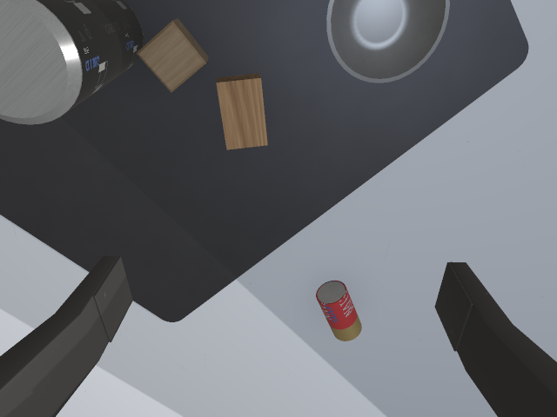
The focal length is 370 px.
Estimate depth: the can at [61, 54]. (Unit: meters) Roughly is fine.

0.15 meters

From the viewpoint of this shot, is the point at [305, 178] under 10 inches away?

No

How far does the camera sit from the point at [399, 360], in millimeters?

482 millimeters

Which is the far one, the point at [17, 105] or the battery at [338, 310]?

The battery at [338, 310]

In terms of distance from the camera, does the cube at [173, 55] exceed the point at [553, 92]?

No

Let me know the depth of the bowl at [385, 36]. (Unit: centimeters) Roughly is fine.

28 centimeters

